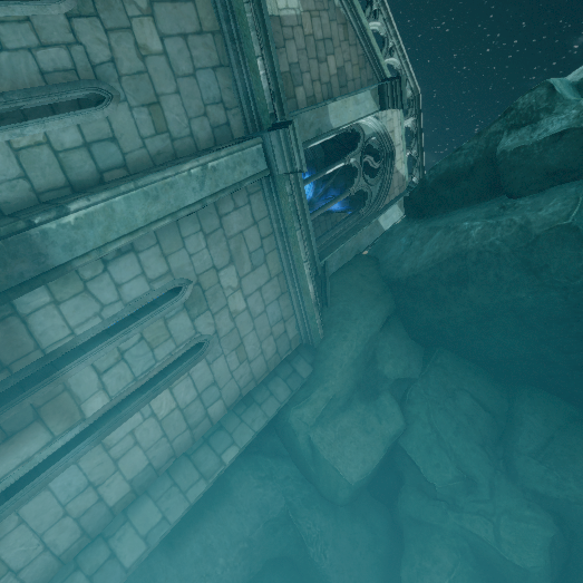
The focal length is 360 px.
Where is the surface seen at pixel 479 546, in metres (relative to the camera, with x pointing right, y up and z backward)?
(2.94, -3.98, -6.09)

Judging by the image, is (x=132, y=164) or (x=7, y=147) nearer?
(x=7, y=147)

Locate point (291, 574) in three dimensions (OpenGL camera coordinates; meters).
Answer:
(-0.03, -5.43, -7.31)

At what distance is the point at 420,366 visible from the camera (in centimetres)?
734

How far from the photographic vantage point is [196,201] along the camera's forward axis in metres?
4.10

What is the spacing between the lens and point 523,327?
6040 millimetres

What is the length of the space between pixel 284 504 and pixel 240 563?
42.5 inches

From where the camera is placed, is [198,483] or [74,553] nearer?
[74,553]

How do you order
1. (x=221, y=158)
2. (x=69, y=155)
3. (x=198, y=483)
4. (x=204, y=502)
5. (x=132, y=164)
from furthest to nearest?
1. (x=204, y=502)
2. (x=198, y=483)
3. (x=221, y=158)
4. (x=132, y=164)
5. (x=69, y=155)

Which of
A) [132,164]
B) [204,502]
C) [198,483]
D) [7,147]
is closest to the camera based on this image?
[7,147]

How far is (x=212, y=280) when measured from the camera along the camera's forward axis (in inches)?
204

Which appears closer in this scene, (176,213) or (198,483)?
(176,213)

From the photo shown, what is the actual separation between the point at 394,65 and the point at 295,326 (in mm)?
8026

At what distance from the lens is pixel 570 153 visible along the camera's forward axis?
5405mm

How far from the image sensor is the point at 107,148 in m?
3.74

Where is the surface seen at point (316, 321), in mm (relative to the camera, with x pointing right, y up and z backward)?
(456, -557, -7017)

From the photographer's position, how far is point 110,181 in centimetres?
377

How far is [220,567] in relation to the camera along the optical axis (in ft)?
19.1

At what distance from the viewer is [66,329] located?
3815mm

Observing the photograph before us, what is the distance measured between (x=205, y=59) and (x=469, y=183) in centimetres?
569

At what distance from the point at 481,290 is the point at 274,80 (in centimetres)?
509

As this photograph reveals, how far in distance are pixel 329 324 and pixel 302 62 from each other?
18.0 ft

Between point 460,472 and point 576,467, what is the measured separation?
5.62 feet
